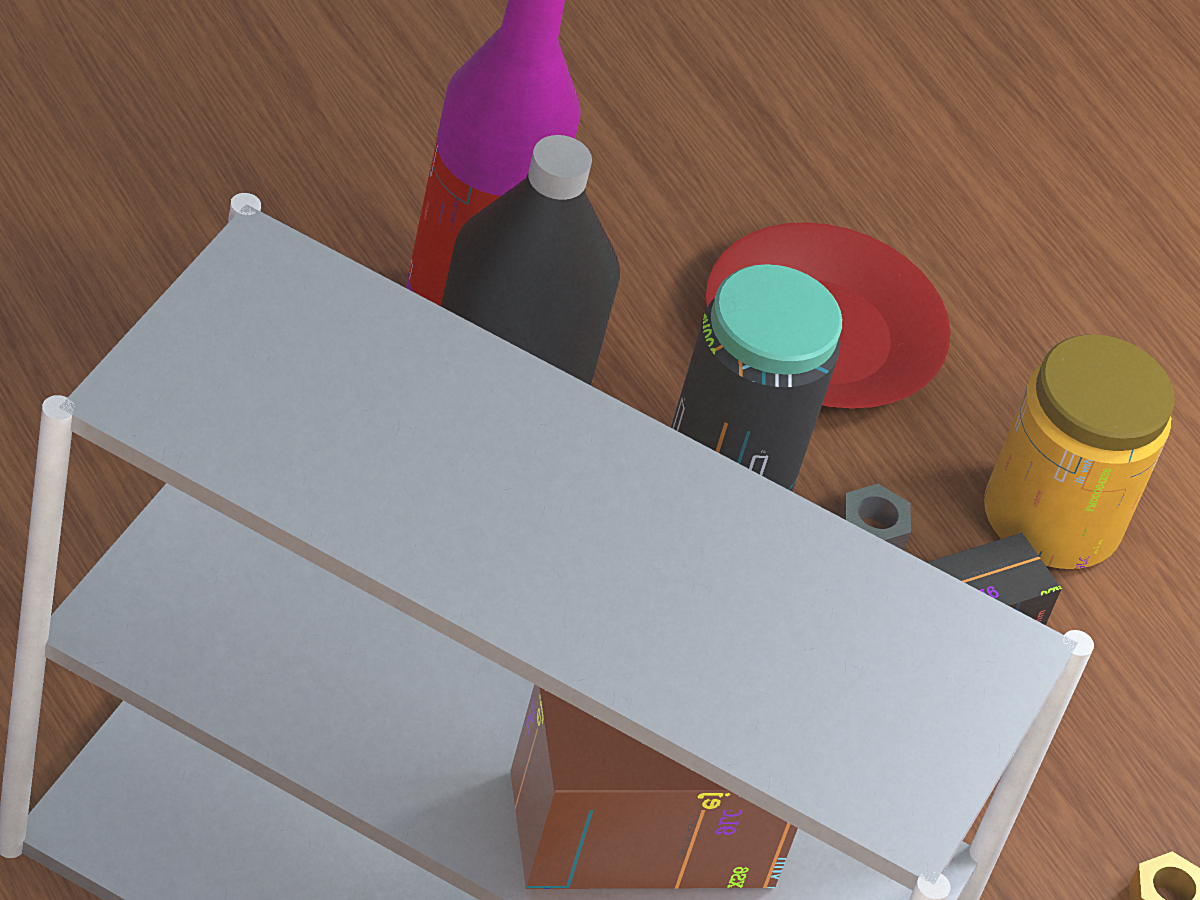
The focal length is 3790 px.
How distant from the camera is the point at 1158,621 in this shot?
2196 mm

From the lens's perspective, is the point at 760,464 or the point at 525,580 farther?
the point at 760,464

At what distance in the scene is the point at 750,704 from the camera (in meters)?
1.657

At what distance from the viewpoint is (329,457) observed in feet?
5.595

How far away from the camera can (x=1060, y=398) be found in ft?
6.982

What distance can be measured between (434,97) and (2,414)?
385 millimetres

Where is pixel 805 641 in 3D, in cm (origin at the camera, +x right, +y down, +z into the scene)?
(9.2, 8.5, 168.6)

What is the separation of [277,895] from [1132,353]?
58.9 cm

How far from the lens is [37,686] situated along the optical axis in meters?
1.843

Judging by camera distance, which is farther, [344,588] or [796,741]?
[344,588]

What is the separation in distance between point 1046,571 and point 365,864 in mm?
442

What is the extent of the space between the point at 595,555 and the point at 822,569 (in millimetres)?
105

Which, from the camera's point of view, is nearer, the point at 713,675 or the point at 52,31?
the point at 713,675

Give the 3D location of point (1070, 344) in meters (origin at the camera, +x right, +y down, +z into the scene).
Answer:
(0.268, -0.060, 2.157)

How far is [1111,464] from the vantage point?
2.131m

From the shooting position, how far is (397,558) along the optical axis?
1675 millimetres

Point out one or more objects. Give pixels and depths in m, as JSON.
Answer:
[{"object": "jar", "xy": [761, 370], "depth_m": 2.077}]

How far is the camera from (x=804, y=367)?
6.820 ft
